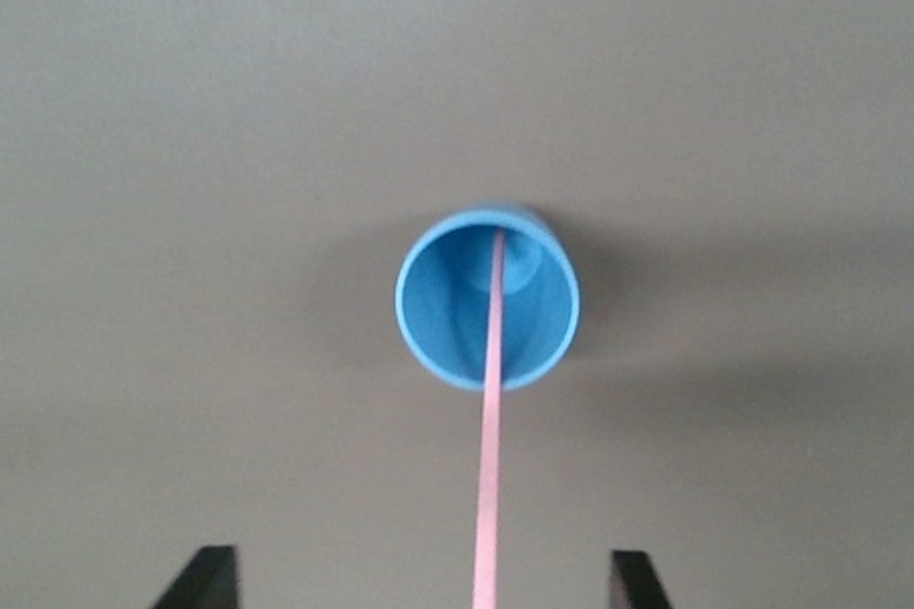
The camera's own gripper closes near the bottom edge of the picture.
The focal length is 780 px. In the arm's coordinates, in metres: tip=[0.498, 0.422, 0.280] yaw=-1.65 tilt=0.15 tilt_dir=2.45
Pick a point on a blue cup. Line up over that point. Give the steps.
Blue cup: at (442, 288)
Going straight down, the gripper lands at: (487, 341)
Offset right in the picture ≈ -0.029 m
Offset up in the picture ≈ 0.003 m
Picture right, in the arm's axes = (cos(yaw), sin(yaw)) = (cos(-1.65), sin(-1.65)) = (-0.079, -0.997)
Picture up, in the arm's axes = (-sin(yaw), cos(yaw)) = (0.997, -0.079)
Move = offset right · picture right + offset up · picture up = -0.029 · (-0.079, -0.997) + 0.003 · (0.997, -0.079) = (0.005, 0.029) m
Target = tip + move = (0.498, 0.422) + (0.005, 0.029) = (0.503, 0.451) m
Distance to move = √(0.005² + 0.029²) = 0.029 m
Already lined up (within 0.02 m)? 0.029 ≥ 0.02, so no
